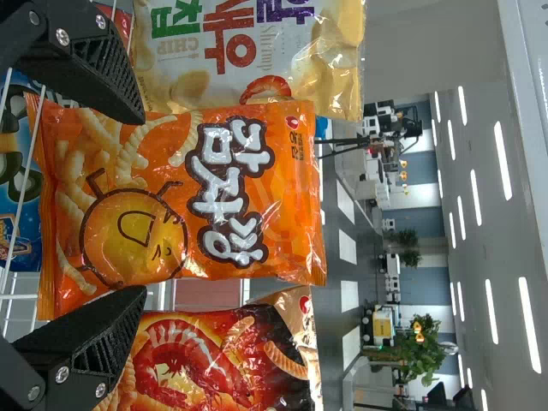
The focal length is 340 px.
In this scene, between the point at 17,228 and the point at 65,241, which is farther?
the point at 17,228

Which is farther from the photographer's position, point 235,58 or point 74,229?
point 235,58

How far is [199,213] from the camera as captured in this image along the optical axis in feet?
0.818

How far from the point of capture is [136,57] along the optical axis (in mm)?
332

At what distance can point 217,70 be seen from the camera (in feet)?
1.041

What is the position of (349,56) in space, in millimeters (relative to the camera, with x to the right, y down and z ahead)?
(70, -143, 326)

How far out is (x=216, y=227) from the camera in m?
0.252

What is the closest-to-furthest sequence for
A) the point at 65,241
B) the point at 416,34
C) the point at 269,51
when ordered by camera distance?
1. the point at 65,241
2. the point at 269,51
3. the point at 416,34

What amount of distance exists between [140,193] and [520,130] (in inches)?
11.51

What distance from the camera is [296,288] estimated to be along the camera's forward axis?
28.5cm

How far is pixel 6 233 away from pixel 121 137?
6.78 inches

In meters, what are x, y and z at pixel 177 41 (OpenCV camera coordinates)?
(-0.095, -0.154, 0.317)

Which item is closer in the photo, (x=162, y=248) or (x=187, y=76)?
(x=162, y=248)

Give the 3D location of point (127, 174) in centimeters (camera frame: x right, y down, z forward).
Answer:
(-10.9, -2.1, 24.4)

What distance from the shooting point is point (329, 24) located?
311 millimetres

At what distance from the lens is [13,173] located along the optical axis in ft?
1.037

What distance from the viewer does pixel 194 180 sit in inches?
9.82

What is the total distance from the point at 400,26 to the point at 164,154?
1806mm

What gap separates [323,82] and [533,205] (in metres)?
0.204

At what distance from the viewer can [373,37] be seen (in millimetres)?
1755

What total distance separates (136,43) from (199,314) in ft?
0.869

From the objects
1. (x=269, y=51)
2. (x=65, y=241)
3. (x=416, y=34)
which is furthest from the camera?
(x=416, y=34)

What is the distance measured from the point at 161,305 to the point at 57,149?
170 mm
